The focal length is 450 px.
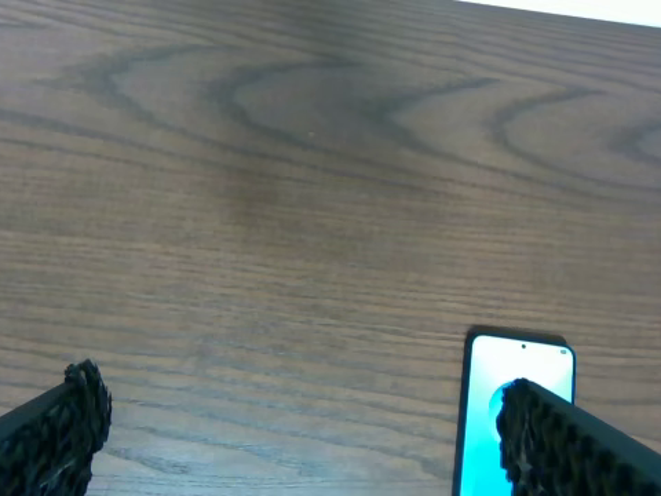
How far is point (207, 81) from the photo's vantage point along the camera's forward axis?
12.20 inches

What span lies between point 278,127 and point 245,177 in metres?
0.043

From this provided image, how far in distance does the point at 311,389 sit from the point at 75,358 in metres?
0.149

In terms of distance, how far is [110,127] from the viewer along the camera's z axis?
29.4 centimetres

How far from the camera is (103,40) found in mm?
303

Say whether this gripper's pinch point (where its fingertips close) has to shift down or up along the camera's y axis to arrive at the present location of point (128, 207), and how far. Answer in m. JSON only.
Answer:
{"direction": "up", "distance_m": 0.061}

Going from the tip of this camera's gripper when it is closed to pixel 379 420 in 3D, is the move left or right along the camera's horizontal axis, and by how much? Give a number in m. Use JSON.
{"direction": "right", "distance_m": 0.038}

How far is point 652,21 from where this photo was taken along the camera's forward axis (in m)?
0.374

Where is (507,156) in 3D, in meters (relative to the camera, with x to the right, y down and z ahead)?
(0.130, -0.068, 0.338)

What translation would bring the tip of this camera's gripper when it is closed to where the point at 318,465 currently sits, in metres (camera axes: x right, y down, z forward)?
(-0.001, 0.102, 0.185)

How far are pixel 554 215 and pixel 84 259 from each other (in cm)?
32.8

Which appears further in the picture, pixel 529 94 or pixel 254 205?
pixel 529 94

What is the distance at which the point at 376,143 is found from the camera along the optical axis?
32.3 cm

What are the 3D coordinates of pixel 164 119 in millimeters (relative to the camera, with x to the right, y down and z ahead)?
(-114, -88, 301)

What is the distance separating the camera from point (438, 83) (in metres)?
0.339

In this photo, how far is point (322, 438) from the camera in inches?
11.14

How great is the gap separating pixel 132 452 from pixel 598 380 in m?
0.313

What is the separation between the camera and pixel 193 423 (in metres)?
0.272

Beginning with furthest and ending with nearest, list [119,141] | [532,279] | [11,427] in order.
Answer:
[532,279] > [119,141] > [11,427]

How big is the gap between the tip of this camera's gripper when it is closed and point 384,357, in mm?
211

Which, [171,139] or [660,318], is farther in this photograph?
[660,318]

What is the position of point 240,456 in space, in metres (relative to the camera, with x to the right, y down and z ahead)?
(-0.056, 0.129, 0.273)

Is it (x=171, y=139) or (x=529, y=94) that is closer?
(x=171, y=139)

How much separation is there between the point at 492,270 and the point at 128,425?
0.853ft

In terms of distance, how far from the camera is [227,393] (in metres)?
0.278

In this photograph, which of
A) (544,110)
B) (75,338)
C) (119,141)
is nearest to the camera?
(75,338)

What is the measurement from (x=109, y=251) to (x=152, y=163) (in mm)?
65
